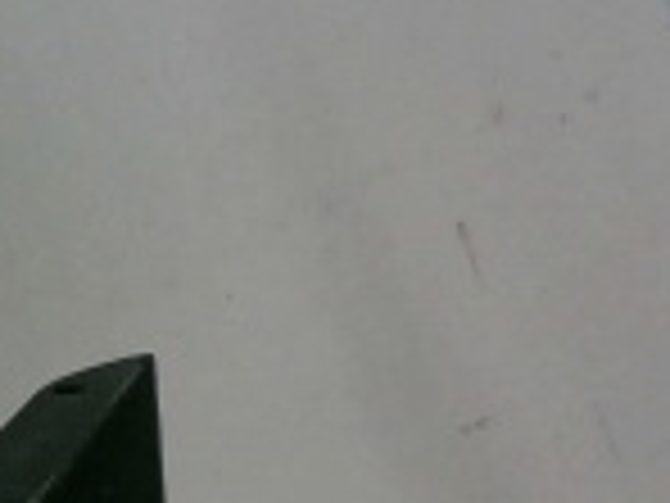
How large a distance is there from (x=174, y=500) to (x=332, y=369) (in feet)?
0.150

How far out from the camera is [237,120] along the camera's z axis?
226 millimetres

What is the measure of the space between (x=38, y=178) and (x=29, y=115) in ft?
0.047

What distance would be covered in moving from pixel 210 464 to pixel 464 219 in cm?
7.9

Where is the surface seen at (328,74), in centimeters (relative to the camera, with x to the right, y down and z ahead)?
(-0.1, -3.9, 22.7)

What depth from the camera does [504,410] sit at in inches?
8.54

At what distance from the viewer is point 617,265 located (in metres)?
0.220

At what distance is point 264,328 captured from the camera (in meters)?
0.221

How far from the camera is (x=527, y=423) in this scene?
21.6 centimetres

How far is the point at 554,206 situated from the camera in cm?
22.2

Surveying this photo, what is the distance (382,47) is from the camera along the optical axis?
22.7cm

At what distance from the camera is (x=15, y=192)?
0.739 ft

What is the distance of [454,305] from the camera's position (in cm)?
22.0

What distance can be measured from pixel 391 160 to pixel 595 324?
59 mm

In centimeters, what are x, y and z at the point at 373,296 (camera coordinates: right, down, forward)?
(0.9, 1.0, 22.1)

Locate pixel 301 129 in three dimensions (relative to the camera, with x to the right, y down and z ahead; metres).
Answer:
(-0.007, -0.027, 0.226)

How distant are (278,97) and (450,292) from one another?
5.8cm
